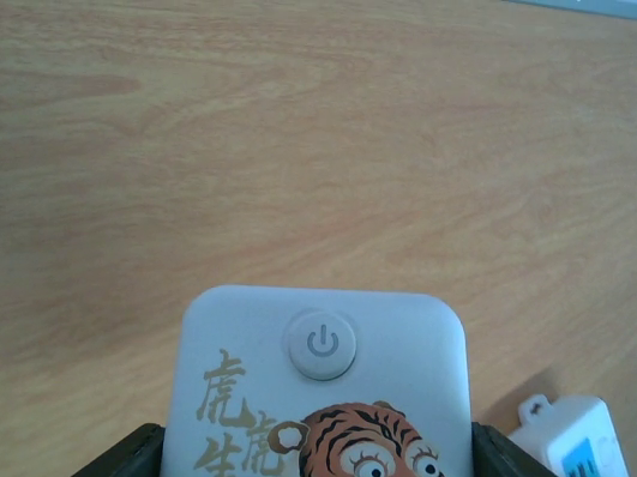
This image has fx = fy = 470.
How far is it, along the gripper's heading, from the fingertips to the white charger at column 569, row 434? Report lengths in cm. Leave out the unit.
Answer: 14.2
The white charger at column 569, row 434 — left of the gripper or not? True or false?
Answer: False
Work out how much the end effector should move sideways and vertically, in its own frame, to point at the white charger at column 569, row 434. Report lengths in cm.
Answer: 15.0 to the right, 13.0 down
